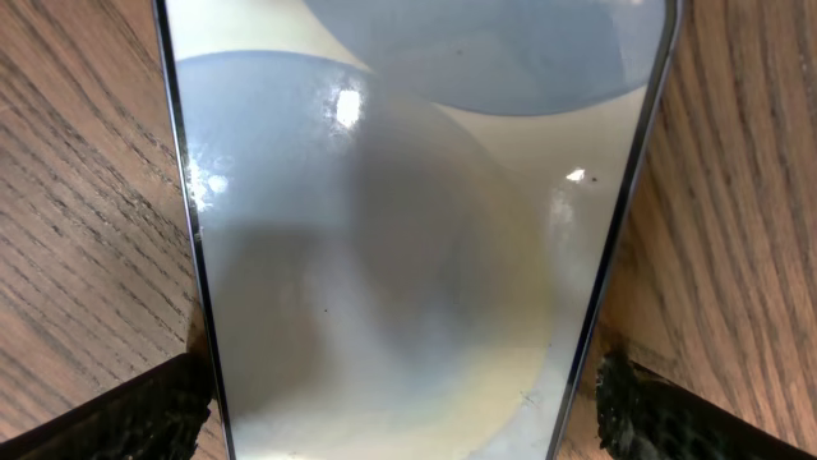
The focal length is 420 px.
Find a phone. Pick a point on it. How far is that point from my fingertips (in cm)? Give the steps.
Where the fingertips would meet: at (405, 377), depth ≈ 9.5 cm
Phone: at (412, 133), depth ≈ 7.3 cm
Ahead = object depth - fingertip depth = 7.3 - 9.5 = -2.2 cm
Right of the fingertips ≈ 0.1 cm
Down from the fingertips ≈ -5.1 cm
Total distance = √(ahead² + right² + down²) = √((-2.2)² + 0.1² + (-5.1)²) = 5.6 cm
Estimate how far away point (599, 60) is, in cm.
6.8
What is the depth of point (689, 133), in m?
0.073
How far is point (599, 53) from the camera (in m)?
0.067
